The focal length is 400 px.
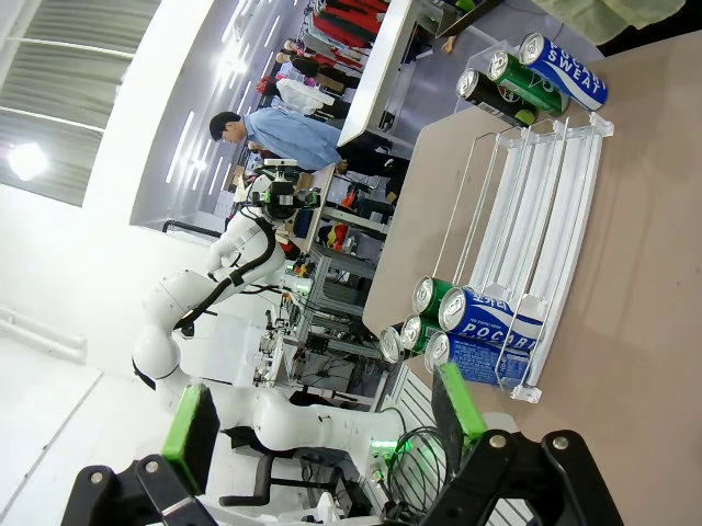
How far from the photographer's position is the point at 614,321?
1.434 ft

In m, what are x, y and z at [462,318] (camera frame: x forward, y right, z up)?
(0.501, 0.153, -0.056)

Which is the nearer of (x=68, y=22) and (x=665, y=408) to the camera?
(x=665, y=408)

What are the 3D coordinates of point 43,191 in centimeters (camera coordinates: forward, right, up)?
(356.8, -341.3, 95.0)

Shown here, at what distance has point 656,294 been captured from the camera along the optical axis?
0.372 m

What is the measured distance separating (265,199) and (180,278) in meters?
0.330

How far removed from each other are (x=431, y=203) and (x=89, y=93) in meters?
4.320

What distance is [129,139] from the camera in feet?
12.149

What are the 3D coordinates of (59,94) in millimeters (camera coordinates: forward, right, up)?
(3424, -3261, 2068)

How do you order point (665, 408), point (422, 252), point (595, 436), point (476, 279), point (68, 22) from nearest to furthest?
point (665, 408)
point (595, 436)
point (476, 279)
point (422, 252)
point (68, 22)

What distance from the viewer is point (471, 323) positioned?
50.6 centimetres

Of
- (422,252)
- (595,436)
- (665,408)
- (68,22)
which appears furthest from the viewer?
(68,22)

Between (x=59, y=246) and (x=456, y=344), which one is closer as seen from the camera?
(x=456, y=344)

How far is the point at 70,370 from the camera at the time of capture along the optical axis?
3.675 meters

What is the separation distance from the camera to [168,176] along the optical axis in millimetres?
4330

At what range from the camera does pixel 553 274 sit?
579 millimetres

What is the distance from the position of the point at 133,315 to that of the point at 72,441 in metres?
1.583

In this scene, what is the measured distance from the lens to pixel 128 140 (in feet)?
12.140

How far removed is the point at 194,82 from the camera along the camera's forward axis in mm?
4029

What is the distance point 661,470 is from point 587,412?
15.7 centimetres

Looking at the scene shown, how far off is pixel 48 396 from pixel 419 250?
396.7cm

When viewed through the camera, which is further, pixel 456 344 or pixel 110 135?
pixel 110 135

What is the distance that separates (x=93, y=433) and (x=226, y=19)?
473.9cm
